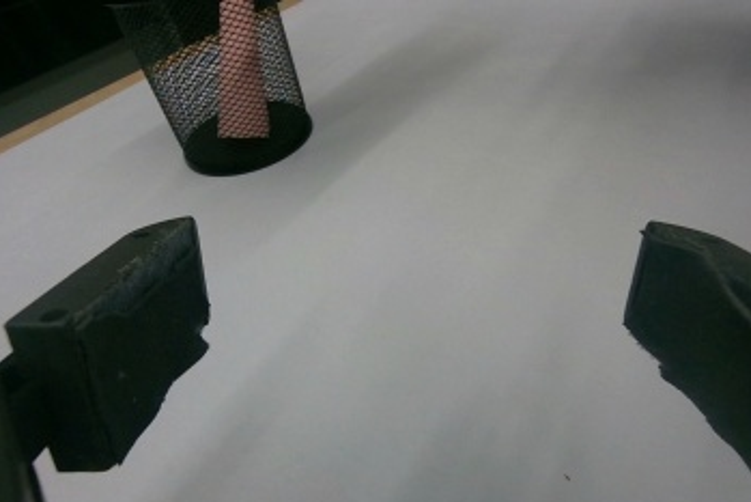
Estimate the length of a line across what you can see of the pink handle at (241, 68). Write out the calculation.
Real size ≈ 2.1 cm
Edges: (220, 68), (261, 68)
Size in the image = 261 - 220 = 41 px
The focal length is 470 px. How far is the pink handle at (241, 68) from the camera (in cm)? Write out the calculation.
Distance from the camera = focal length · real size / size in the image = 470 · 2.1 / 41 = 24.1 cm
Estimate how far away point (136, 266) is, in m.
0.075
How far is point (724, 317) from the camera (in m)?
0.069
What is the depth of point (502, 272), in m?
0.187
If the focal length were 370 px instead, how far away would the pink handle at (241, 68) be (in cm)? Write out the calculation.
Distance from the camera = focal length · real size / size in the image = 370 · 2.1 / 41 = 19.0 cm
